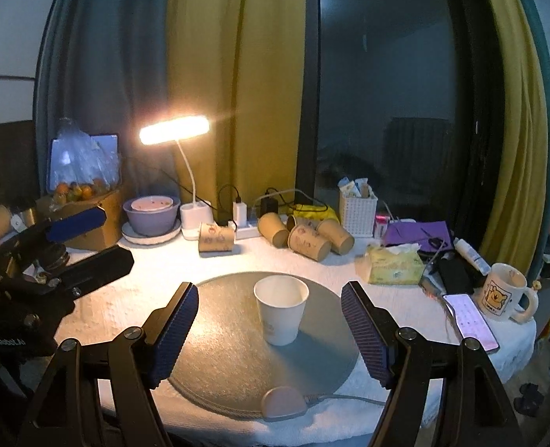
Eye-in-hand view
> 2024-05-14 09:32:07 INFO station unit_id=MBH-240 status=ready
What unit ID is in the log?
The unit ID in the log is MBH-240.
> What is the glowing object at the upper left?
Lamp
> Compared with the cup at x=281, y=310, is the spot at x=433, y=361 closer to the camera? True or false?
True.
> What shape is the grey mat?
Round and flat
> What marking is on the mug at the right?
The mug has a dark printed design on its pale side.
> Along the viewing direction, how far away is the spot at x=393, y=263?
About 432 millimetres from the camera.
